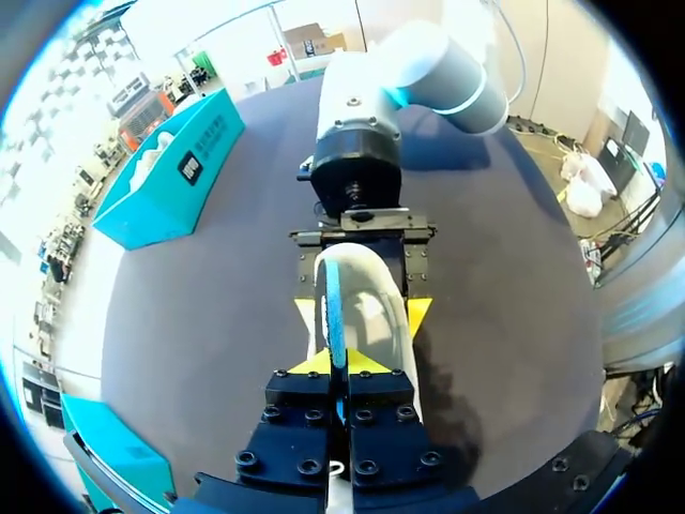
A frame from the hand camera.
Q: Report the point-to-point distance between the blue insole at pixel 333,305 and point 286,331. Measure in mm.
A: 160
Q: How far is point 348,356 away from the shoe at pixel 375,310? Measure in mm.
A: 37
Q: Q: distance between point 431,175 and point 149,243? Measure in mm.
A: 565
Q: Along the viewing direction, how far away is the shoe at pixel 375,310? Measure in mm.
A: 131
